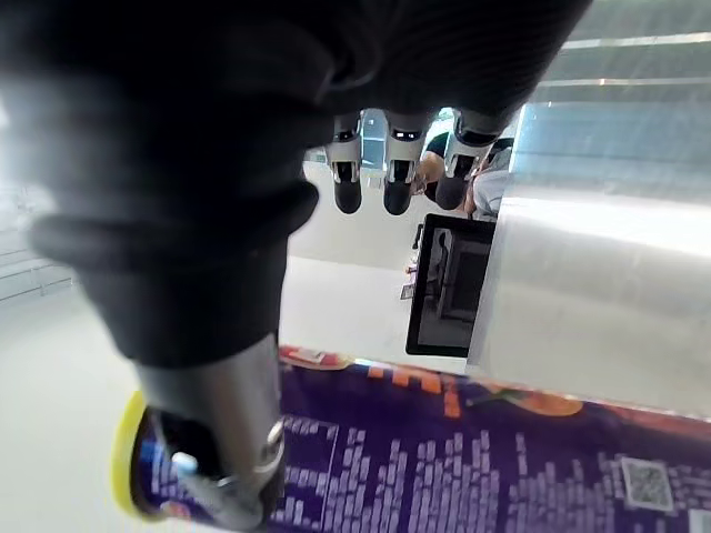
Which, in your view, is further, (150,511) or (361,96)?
(150,511)

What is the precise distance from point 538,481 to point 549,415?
0.018 m

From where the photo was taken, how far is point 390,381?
98 mm

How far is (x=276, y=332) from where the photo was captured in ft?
0.223

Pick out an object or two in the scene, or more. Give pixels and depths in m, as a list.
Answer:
- can [467,466]: 0.083 m

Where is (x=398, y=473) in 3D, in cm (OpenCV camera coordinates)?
(1.3, 4.9, 8.3)

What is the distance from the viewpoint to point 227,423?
66mm

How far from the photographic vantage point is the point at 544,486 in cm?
8.1

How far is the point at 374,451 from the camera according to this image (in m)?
0.086

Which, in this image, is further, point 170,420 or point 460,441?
point 460,441

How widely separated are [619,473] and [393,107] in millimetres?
104

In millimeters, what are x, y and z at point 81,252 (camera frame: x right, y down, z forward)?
(-37, -4, 47)

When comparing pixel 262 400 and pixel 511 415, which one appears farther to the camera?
pixel 511 415

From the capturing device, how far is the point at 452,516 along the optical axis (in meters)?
0.080

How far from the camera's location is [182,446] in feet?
0.226

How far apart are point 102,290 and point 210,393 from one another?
0.026 m

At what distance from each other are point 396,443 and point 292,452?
0.088 feet

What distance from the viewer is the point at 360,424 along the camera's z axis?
8.9 centimetres
